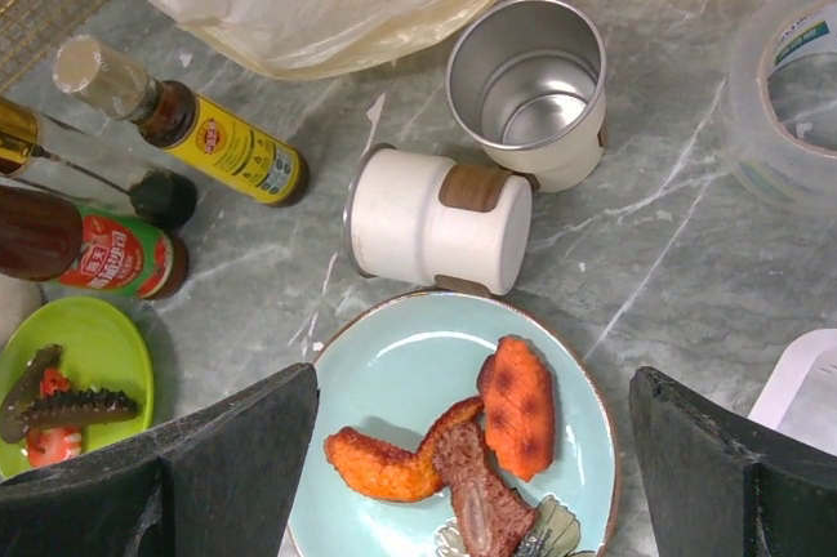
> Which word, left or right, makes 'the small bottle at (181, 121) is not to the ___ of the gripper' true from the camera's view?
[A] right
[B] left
[A]
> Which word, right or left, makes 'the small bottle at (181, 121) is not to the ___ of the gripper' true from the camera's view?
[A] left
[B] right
[B]
